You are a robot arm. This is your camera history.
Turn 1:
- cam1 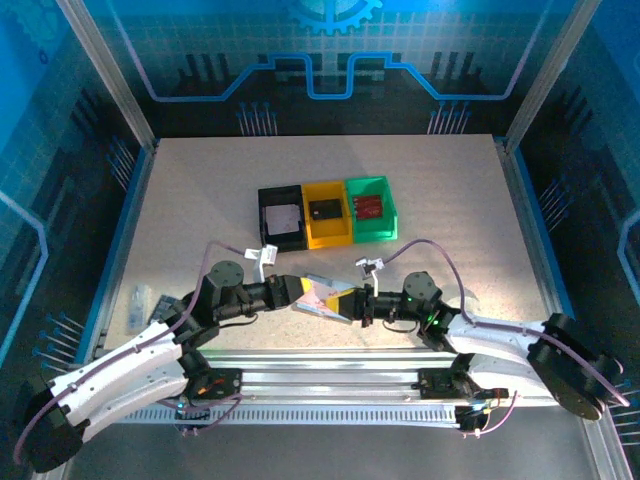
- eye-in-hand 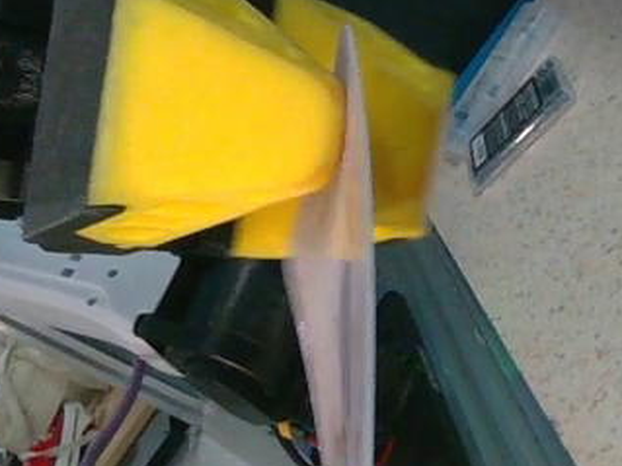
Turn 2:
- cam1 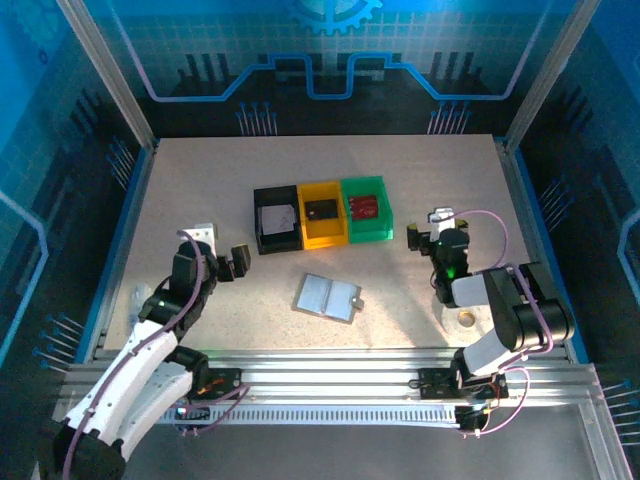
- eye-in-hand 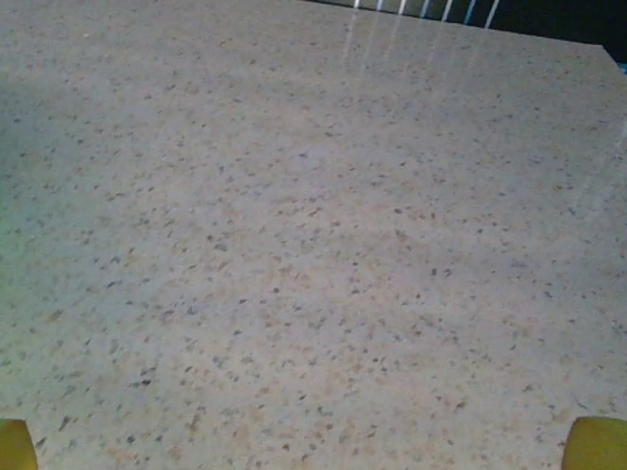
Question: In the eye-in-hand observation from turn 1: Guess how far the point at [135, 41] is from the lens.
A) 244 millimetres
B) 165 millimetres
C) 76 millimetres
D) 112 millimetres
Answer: D) 112 millimetres

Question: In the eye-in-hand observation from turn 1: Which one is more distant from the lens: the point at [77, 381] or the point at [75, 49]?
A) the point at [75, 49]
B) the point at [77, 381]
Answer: B) the point at [77, 381]

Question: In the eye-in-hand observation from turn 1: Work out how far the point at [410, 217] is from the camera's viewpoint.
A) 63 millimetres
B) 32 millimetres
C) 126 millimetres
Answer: C) 126 millimetres

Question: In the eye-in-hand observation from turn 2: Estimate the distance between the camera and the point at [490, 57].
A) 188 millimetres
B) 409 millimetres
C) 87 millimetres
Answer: B) 409 millimetres

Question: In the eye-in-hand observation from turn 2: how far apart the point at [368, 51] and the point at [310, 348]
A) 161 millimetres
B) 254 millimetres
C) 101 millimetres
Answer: B) 254 millimetres

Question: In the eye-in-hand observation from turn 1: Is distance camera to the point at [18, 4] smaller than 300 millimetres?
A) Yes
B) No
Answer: A) Yes

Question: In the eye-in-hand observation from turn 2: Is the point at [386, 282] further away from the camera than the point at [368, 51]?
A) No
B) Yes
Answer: A) No

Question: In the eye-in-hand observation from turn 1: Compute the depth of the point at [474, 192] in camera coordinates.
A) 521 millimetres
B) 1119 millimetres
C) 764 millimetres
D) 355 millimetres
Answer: A) 521 millimetres

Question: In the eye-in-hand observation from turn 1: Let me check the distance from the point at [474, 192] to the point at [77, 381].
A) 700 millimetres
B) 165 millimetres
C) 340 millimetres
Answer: A) 700 millimetres

